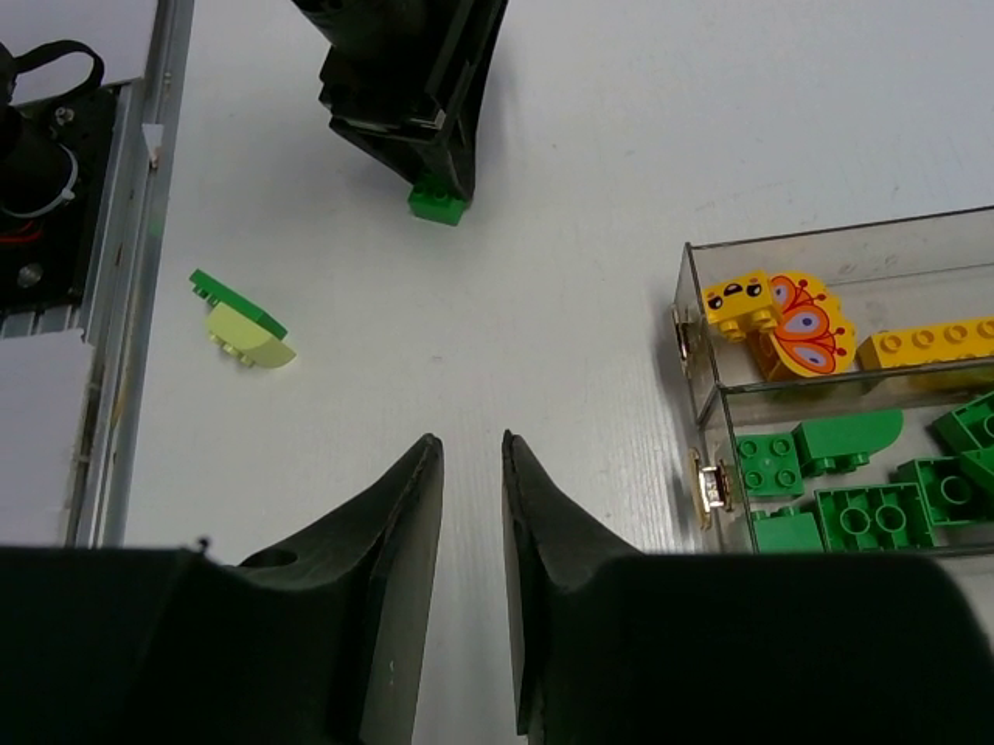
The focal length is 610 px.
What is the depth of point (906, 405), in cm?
31.9
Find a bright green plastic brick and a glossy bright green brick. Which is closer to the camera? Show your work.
Bright green plastic brick: pixel (208, 287), depth: about 38.7 cm
Glossy bright green brick: pixel (881, 516), depth: about 29.3 cm
Depths: 29.3 < 38.7
Closer: glossy bright green brick
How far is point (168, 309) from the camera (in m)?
0.426
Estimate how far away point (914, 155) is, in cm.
37.6
